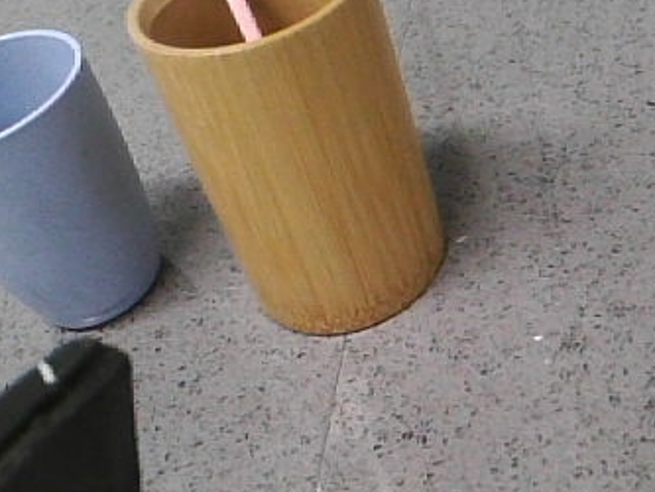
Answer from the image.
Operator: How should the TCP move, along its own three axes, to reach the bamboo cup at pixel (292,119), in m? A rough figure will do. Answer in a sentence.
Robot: Go 0.04 m left, 0.03 m down and 0.19 m forward.
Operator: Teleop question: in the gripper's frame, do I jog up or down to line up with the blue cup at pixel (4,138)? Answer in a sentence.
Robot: In the gripper's frame, the vertical direction toward the blue cup at pixel (4,138) is down.
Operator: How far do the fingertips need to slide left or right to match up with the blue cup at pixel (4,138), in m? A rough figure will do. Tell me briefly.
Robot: 0.14 m left, more or less.
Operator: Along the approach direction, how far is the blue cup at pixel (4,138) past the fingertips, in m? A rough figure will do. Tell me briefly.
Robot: 0.21 m ahead.
